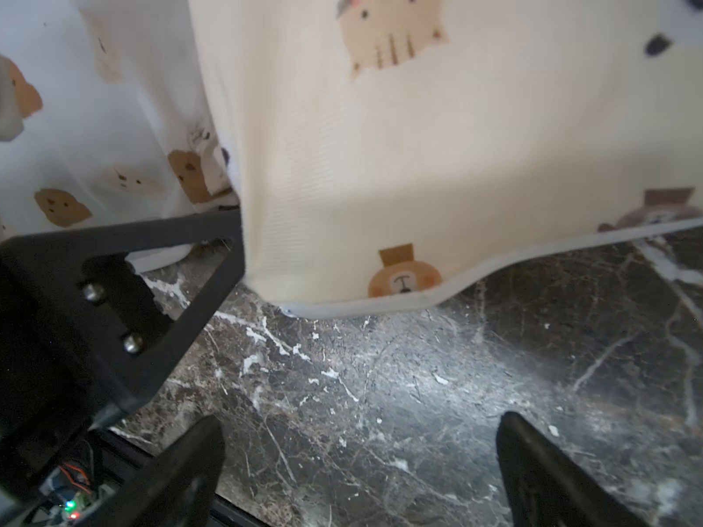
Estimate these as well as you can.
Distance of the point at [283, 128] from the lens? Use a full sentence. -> In this image, the depth of the point at [283, 128] is roughly 0.114 m.
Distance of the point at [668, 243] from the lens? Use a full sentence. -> In this image, the depth of the point at [668, 243] is roughly 0.124 m.
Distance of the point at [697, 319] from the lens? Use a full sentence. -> In this image, the depth of the point at [697, 319] is roughly 0.121 m.
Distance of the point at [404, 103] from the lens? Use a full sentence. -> In this image, the depth of the point at [404, 103] is roughly 0.106 m.
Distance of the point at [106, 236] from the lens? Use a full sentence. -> In this image, the depth of the point at [106, 236] is roughly 0.108 m.
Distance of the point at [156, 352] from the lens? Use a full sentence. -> In this image, the depth of the point at [156, 352] is roughly 0.112 m.
